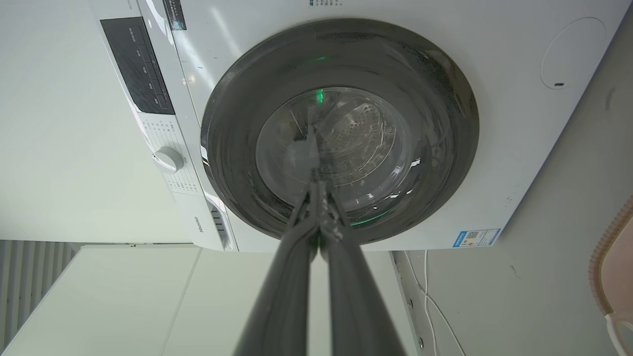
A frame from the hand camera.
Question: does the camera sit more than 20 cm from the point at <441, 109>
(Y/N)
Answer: Y

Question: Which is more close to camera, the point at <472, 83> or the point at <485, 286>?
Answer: the point at <472, 83>

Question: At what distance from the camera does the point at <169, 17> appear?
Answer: about 35 cm

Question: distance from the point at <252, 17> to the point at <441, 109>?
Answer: about 32 cm

